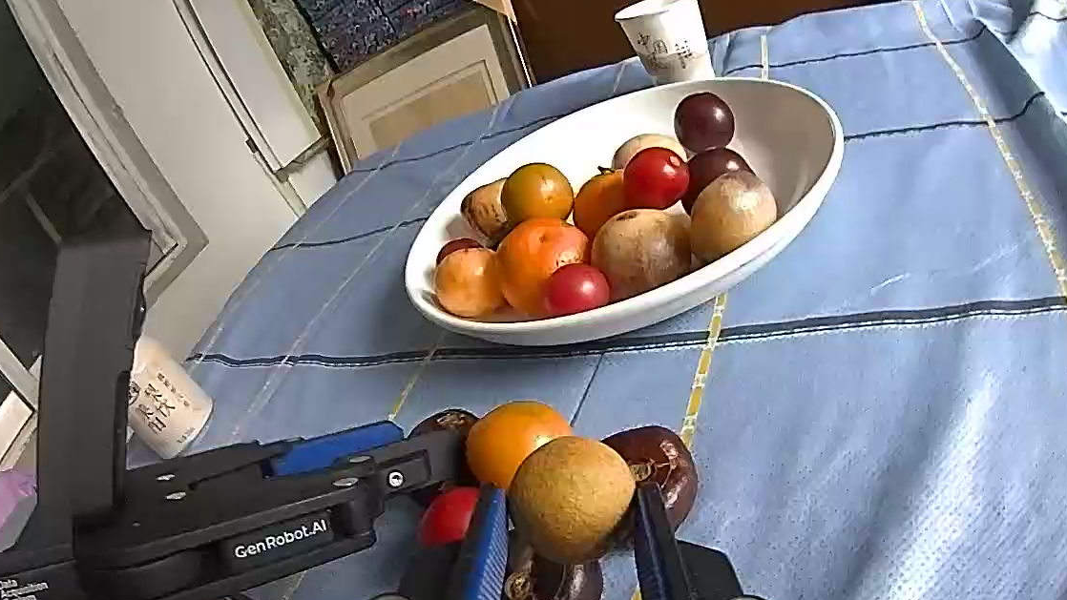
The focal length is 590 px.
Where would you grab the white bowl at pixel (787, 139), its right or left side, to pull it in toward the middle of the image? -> Left.
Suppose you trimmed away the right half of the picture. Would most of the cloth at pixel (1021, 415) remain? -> No.
